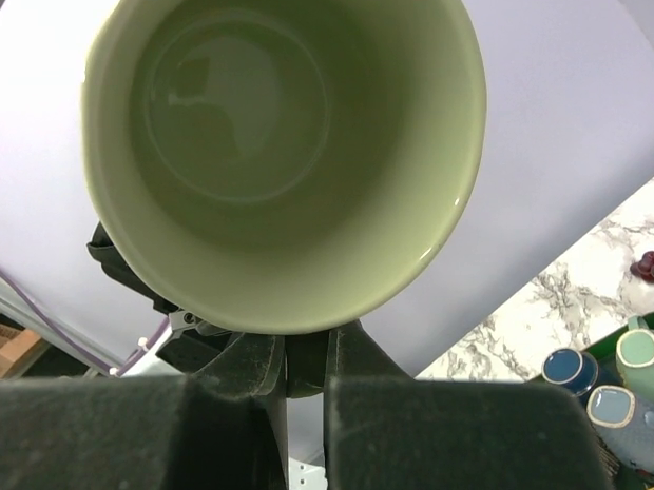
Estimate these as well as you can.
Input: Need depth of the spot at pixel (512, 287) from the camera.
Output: Measured from the camera, the spot at pixel (512, 287) is 77.9 cm away.
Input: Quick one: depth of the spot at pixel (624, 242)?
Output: The depth at the spot at pixel (624, 242) is 62.2 cm.
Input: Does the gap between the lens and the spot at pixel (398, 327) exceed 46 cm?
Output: yes
